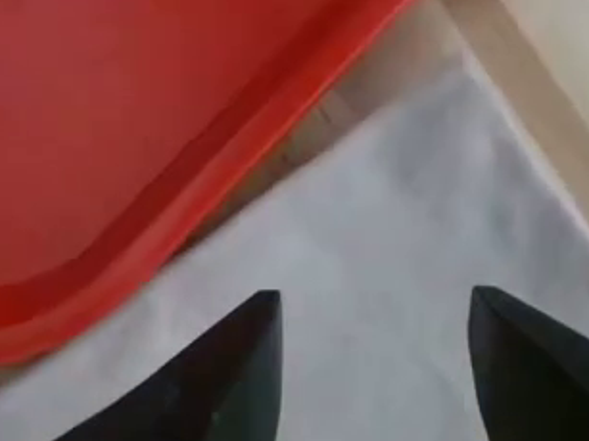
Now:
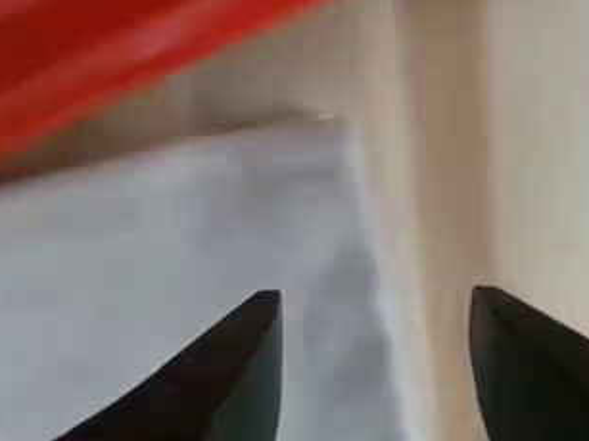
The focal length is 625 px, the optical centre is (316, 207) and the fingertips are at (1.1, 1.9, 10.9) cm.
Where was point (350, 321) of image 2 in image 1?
[526, 199]
